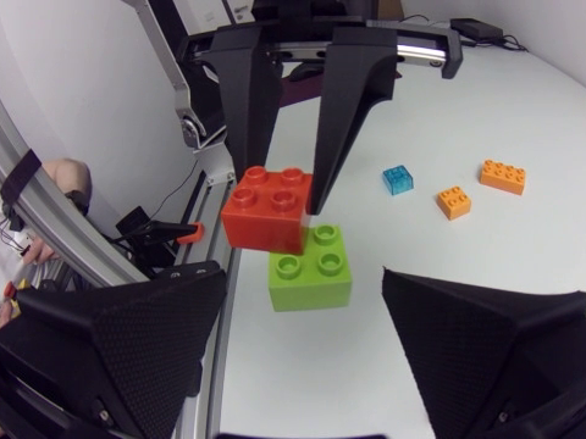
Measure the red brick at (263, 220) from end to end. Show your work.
Actual size ≈ 3.5 cm
Endpoints: (260, 251), (269, 171)
Apparent size = sqrt((269 - 260)^2 + (251 - 171)^2) = 81 px
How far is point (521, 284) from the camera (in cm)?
21.5
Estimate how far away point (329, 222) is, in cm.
35.6
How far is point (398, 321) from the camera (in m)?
0.097
